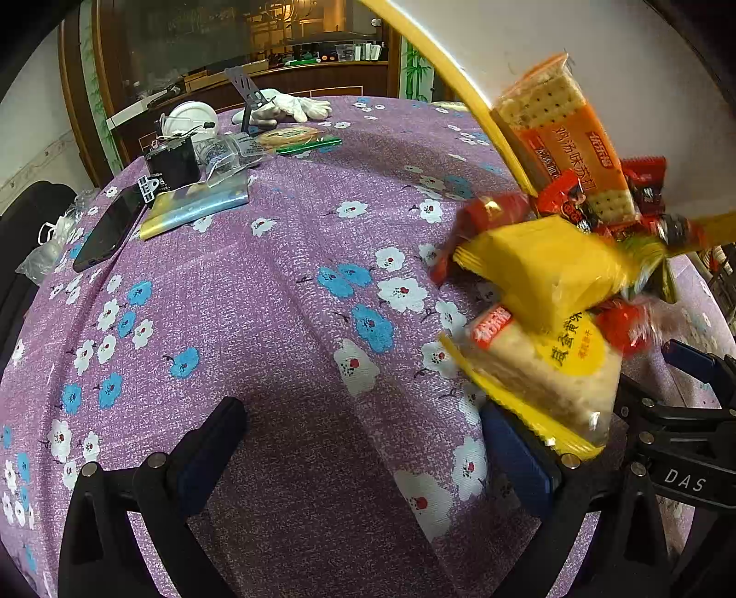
camera-to-point at 507,518 distance ... 76mm.
camera-to-point at 420,325 distance ... 132mm.
camera-to-point at 352,548 distance ... 79mm.
camera-to-point at 324,534 distance ... 82mm.
camera-to-point at 496,152 distance ... 308mm.
camera-to-point at 274,317 distance ... 141mm.
measured depth of the point at 306,248 ... 134mm.
